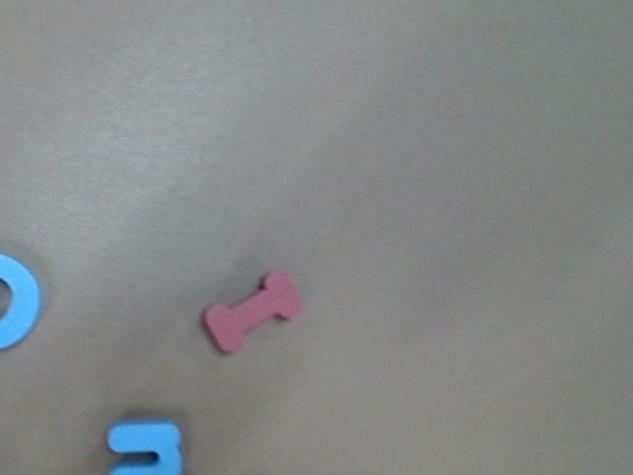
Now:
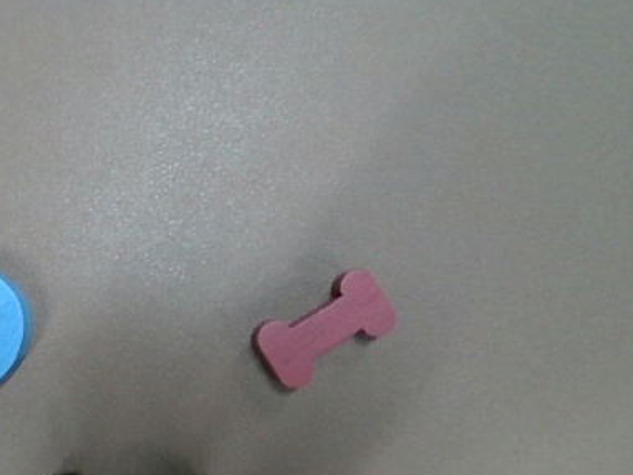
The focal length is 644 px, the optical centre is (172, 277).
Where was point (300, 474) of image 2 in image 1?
[231, 414]
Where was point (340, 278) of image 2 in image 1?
[265, 276]
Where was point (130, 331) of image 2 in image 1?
[114, 308]
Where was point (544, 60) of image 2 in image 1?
[415, 129]
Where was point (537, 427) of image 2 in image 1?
[396, 386]
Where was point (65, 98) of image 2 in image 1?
[73, 135]
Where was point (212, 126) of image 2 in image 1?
[180, 162]
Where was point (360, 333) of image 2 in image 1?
[277, 315]
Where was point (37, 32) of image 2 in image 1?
[54, 84]
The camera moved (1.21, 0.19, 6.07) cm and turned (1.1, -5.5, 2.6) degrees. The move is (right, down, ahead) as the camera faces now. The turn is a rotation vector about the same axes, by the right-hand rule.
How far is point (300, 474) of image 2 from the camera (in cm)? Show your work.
Match in image 1: (231, 414)
Lens distortion: small
With the camera's turn undone = (231, 414) rotated by (-1.1, 5.5, -2.6) degrees = (301, 425)
Shift in y = 425 - 474 = -49 px
Pixels from centre = 425 - 277 = 148 px
Depth = (focal length * move down - pixels from centre * move ahead) / shift = (644 * 0.19 - 148 * 6.07) / (-49) = (122.36 - 898.36) / (-49) = -776 / (-49) = 15.8 cm
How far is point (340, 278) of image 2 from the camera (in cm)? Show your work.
Match in image 1: (265, 276)
Lens distortion: small
With the camera's turn undone = (265, 276) rotated by (-1.1, 5.5, -2.6) degrees = (329, 283)
Shift in x = 329 - 340 = -11 px
Pixels from centre = 329 - 172 = 157 px
Depth = (focal length * move right - pixels from centre * move ahead) / shift = (644 * 1.21 - 157 * 6.07) / (-11) = (779.24 - 952.99) / (-11) = -173.75 / (-11) = 15.8 cm
